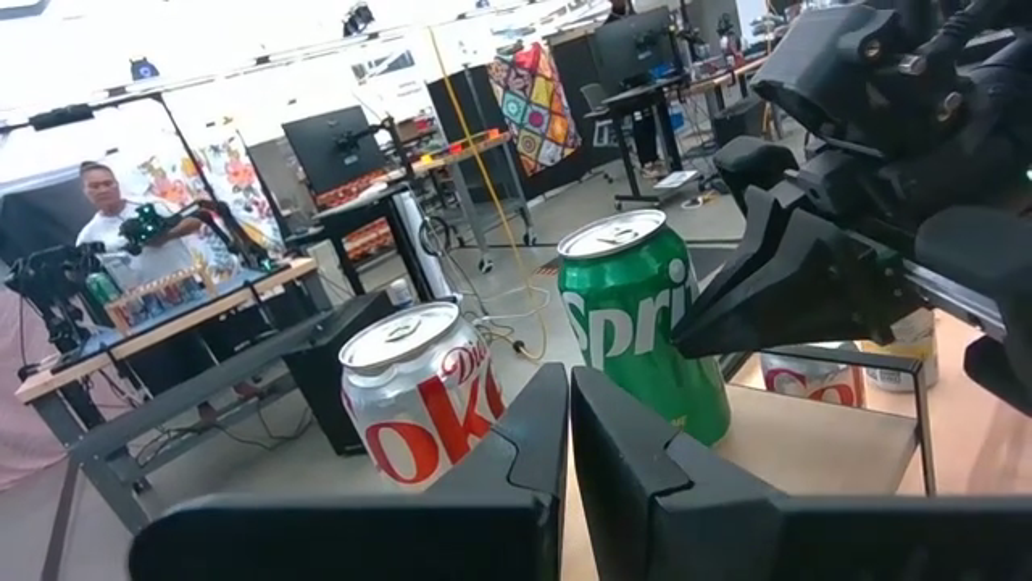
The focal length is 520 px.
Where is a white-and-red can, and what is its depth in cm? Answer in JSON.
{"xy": [421, 389], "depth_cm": 20.0}
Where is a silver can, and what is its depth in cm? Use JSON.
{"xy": [815, 380], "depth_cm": 36.0}
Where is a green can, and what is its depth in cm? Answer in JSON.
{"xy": [629, 288], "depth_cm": 23.1}
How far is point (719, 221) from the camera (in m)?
3.525
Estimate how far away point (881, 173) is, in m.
0.189
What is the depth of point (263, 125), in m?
4.613
